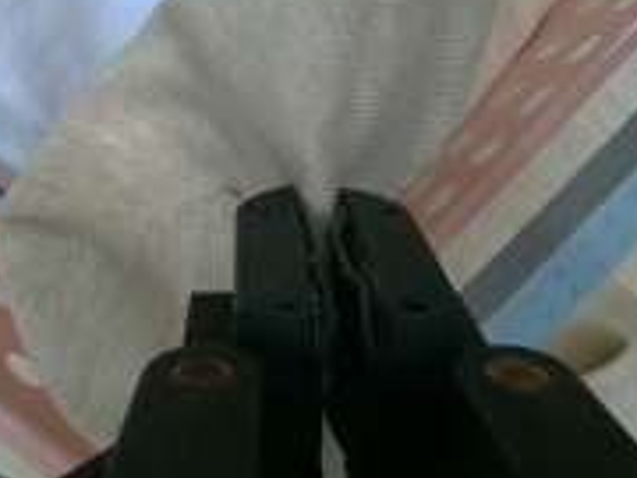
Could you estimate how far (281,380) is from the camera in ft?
0.26

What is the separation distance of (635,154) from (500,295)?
0.107ft

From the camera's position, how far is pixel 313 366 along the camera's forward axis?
0.265 feet

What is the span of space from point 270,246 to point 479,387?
0.03 meters

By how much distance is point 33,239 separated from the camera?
0.11 metres

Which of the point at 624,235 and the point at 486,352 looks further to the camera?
the point at 624,235

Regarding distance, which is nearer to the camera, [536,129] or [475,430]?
[475,430]

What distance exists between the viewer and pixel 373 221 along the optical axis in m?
0.10

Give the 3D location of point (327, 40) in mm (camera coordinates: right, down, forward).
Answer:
(1, -30, 116)

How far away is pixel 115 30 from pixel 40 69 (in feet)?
0.07

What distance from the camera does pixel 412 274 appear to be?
3.46 inches

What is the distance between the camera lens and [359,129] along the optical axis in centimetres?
12.6

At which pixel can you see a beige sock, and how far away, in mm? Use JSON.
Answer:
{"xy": [281, 136], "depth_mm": 121}

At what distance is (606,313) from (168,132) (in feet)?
0.52

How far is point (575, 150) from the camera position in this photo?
0.709 ft

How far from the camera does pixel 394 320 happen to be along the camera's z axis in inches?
3.10

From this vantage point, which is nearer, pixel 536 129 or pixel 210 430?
pixel 210 430

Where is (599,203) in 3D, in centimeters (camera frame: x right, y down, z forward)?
(4.6, -0.6, 13.1)
